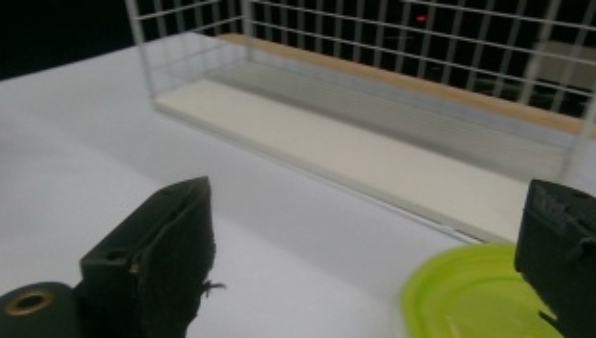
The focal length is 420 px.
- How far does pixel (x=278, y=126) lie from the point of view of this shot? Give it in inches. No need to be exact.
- 16in
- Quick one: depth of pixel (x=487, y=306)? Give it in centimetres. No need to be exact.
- 17cm
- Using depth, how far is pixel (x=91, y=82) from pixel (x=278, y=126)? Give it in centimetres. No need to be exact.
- 28cm
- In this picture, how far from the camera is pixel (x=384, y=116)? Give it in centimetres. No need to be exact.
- 43cm
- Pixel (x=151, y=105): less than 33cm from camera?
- no
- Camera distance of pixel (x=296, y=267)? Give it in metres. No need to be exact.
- 0.27m
